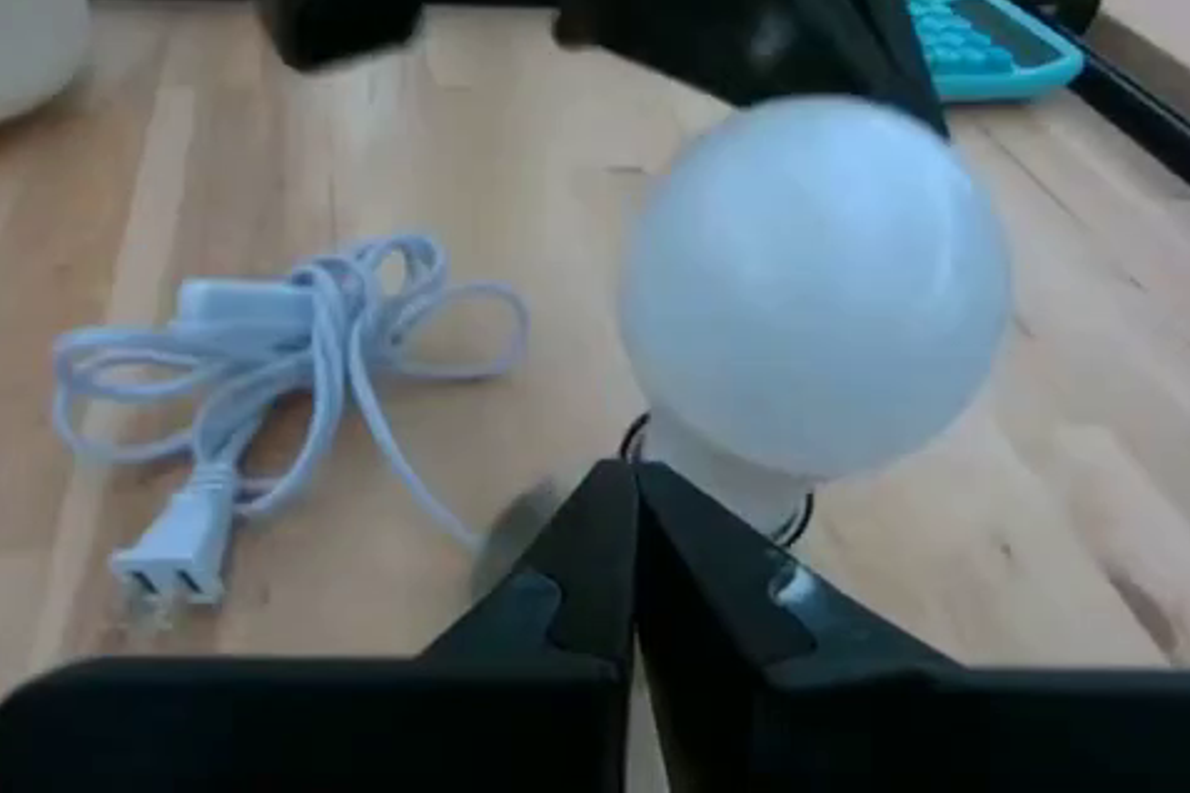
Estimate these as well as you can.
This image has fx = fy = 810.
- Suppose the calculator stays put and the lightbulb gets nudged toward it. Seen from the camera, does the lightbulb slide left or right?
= right
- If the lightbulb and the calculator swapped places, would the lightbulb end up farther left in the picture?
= no
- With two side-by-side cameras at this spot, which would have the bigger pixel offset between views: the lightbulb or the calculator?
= the lightbulb
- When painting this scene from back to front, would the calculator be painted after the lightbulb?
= no
